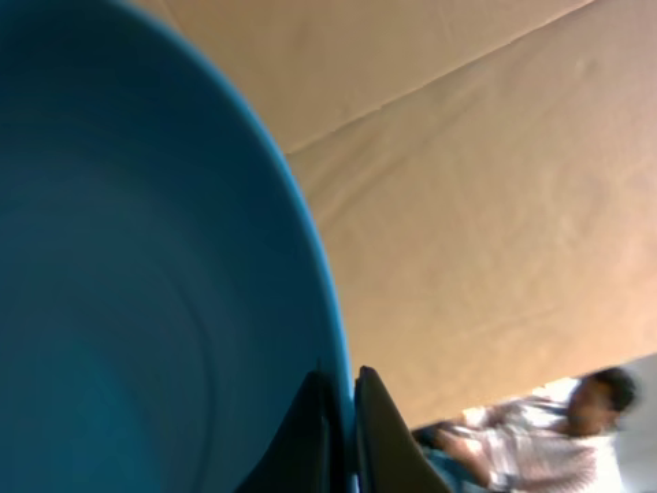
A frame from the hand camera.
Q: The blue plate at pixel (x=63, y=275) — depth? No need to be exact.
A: The camera is 147 millimeters from the blue plate at pixel (x=63, y=275).
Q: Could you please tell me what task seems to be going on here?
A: Picking up or moving a plate
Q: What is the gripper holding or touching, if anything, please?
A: The rim of a blue plate
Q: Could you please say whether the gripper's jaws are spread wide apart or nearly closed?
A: The gripper's jaws are nearly closed, with their tips close together.
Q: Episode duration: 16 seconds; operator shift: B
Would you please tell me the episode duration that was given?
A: The episode duration given is 16 seconds.
